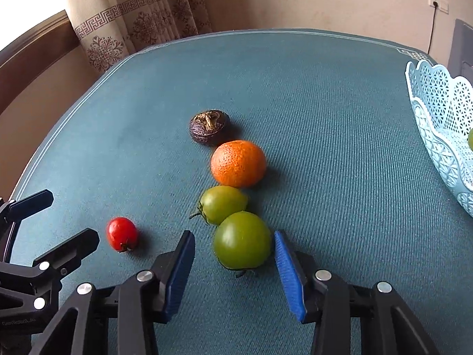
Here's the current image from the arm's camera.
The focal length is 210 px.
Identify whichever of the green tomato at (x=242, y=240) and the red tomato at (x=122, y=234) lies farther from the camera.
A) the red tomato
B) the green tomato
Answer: A) the red tomato
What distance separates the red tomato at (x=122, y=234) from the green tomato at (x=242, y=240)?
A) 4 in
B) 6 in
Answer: A) 4 in
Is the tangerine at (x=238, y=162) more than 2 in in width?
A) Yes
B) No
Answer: B) No
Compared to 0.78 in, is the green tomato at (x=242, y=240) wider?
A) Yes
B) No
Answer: A) Yes
